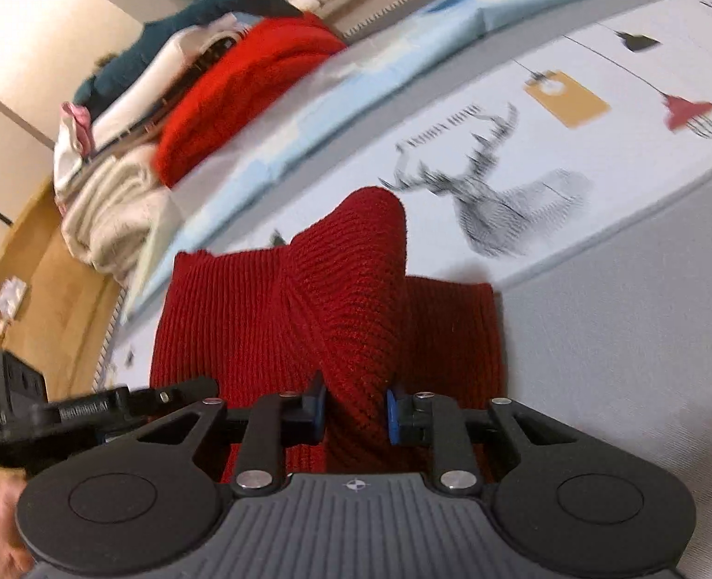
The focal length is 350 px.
> At what distance from the camera does the point at (x=73, y=312) appear? Tell me briefly.
It's 992 mm away.
> Taking depth into account, what's the distance between the point at (x=73, y=299) and the point at (x=594, y=65)? Tell me briefly.
Roughly 1586 mm.
> What's the z-distance of the point at (x=594, y=280) from the camera? Tell me briefly.
I'd estimate 207 mm.
> Judge whether the point at (x=177, y=455) lies more than 20 mm away from the camera. (yes/no)
Yes.
